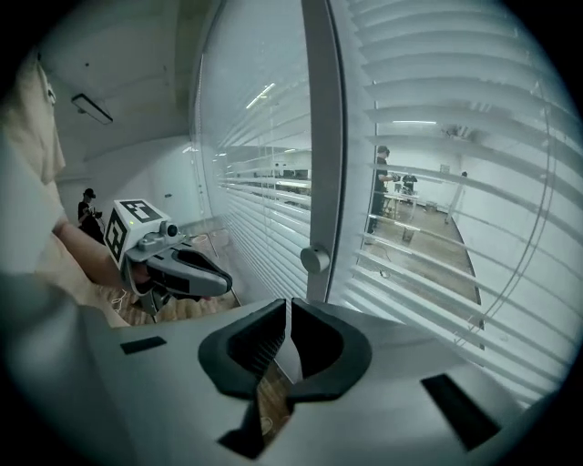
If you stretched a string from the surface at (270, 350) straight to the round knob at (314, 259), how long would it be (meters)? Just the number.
0.095
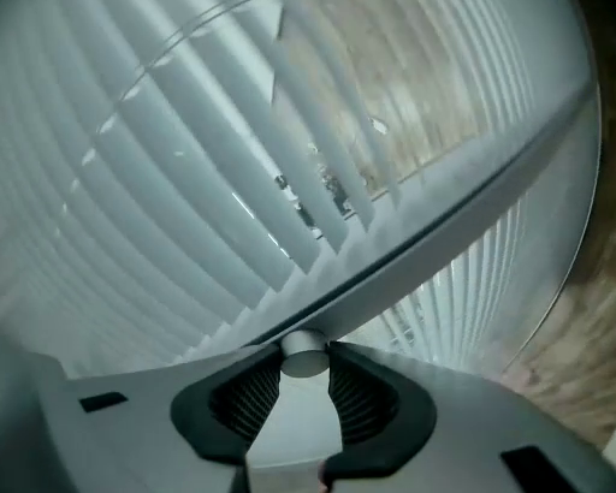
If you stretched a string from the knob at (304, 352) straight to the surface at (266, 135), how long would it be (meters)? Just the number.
0.115
